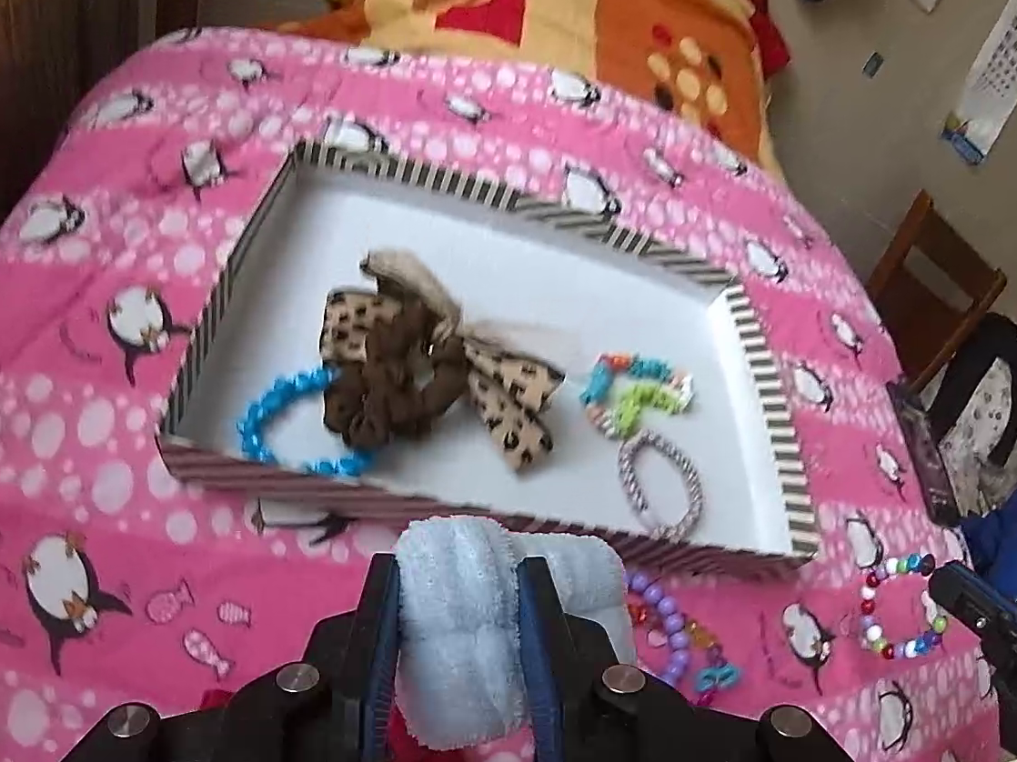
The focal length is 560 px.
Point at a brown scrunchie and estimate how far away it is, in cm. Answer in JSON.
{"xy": [374, 399], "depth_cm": 23.5}
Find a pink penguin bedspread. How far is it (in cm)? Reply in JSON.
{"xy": [35, 579], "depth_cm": 17.6}
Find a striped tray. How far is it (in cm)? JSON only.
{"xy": [587, 284], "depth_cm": 35.7}
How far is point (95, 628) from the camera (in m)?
0.177
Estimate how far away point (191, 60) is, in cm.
35.6
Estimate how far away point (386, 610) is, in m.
0.098
